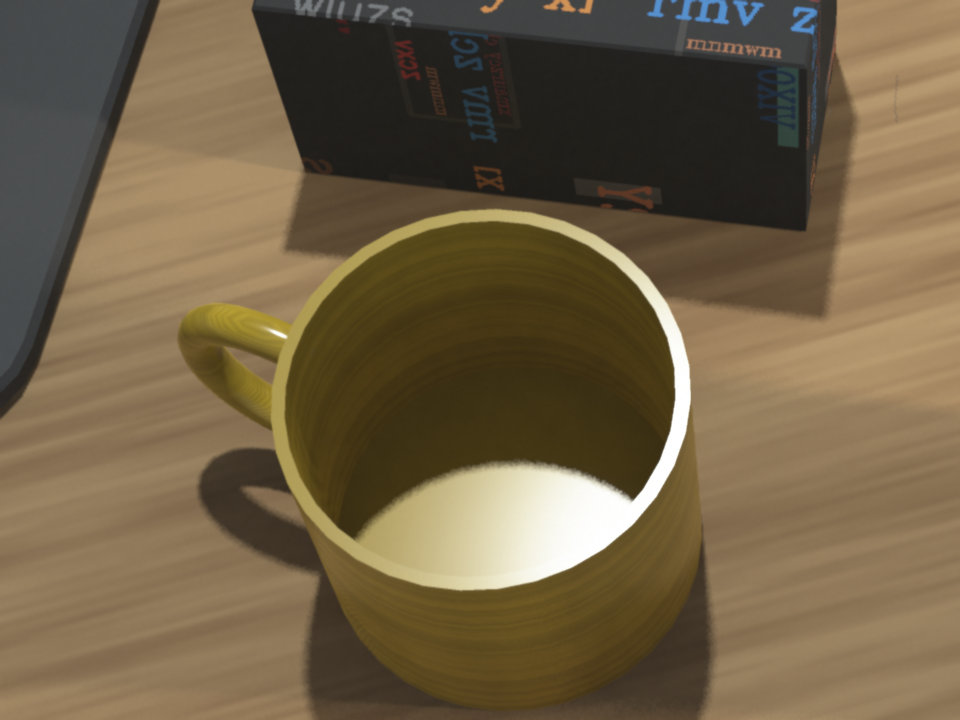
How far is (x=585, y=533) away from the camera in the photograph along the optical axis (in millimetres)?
630

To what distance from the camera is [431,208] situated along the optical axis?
680 millimetres

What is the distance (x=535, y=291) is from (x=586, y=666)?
8.9cm

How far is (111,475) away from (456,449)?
0.088 m

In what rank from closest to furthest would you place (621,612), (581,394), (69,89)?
1. (621,612)
2. (581,394)
3. (69,89)

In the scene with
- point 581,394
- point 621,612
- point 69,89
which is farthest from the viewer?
point 69,89

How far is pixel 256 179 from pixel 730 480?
6.02 inches

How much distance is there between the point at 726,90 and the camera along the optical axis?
611mm

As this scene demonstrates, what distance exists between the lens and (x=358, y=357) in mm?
614

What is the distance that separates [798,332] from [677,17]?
9.3 cm

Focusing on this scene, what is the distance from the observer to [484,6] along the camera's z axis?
2.010 feet

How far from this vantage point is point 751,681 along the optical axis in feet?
2.013

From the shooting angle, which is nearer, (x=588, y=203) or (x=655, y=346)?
(x=655, y=346)

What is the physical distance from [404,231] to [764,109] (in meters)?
0.094

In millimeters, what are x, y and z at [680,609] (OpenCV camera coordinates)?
(48, 60, 622)

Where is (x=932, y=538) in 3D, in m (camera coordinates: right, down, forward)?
(0.109, 0.043, 0.624)

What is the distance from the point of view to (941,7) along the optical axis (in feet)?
2.265

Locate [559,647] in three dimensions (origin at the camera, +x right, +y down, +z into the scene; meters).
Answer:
(0.018, 0.065, 0.584)

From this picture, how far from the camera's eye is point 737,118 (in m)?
0.621

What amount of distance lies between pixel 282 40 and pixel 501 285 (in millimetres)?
82

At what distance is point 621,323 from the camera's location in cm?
60.4

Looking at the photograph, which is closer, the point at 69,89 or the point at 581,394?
the point at 581,394
